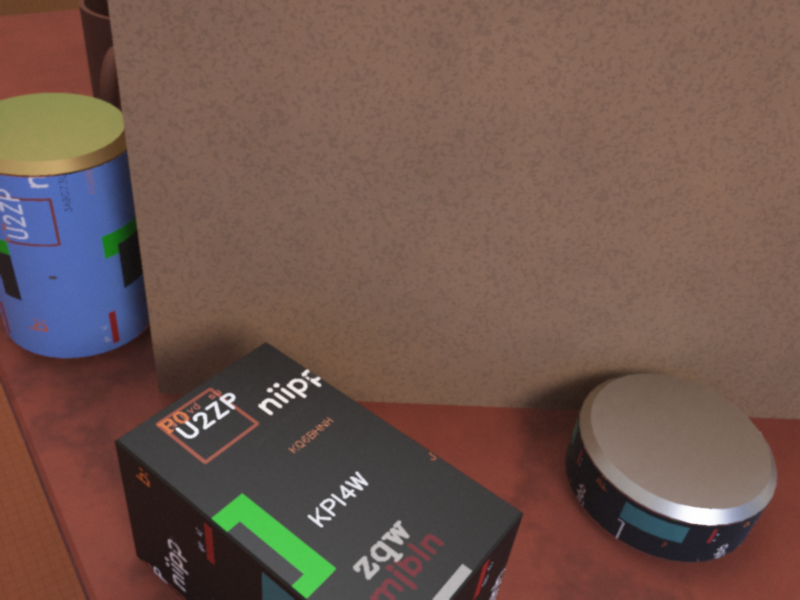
Measured from the camera, pixel (611, 317) is 35.1 cm away.
The range from the camera to the can at pixel (68, 228) is 33.2 cm.
The real-world distance between pixel (331, 196) and pixel (316, 178) is approximately 1.0 cm.
Between pixel (25, 522) and pixel (125, 333), the one closer to the camera is pixel (125, 333).
Judging by eye, pixel (331, 196) is 30.5 cm from the camera.
Seen from the camera, pixel (316, 178) lies further off than pixel (219, 522) by about 6.2 cm.
In camera coordinates, pixel (429, 393) has a depth of 37.7 cm.
The direct distance between the can at pixel (68, 228) and pixel (219, 522) works out to 16.2 cm.
